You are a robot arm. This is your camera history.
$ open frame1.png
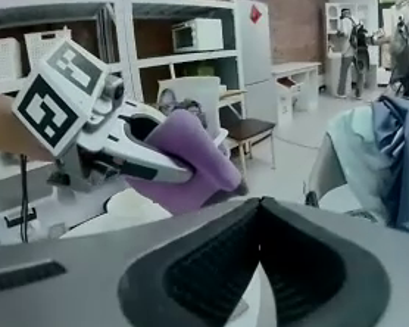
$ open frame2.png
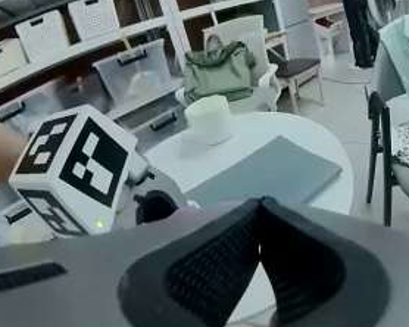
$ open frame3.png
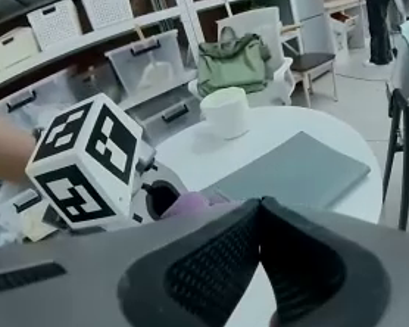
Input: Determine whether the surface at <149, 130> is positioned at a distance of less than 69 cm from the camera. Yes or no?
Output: no
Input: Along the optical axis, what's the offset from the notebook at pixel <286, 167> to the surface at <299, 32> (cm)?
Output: approx. 122.8 cm
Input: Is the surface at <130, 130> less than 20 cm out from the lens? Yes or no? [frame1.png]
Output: no
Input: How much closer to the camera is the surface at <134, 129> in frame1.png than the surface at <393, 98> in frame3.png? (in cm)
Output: 18.4 cm
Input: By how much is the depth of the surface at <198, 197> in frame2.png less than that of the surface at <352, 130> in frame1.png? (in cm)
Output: 27.9 cm
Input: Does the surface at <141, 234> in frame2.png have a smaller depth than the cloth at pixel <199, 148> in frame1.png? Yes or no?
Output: yes
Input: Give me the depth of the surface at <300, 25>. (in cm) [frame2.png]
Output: approx. 177.0 cm
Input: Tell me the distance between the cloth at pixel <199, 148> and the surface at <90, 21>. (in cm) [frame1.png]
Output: approx. 193.9 cm
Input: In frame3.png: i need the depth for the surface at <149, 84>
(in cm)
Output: approx. 133.8 cm
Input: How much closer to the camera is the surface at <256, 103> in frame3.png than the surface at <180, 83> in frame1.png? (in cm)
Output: 29.8 cm
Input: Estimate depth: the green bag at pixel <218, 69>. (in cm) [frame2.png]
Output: approx. 129.5 cm
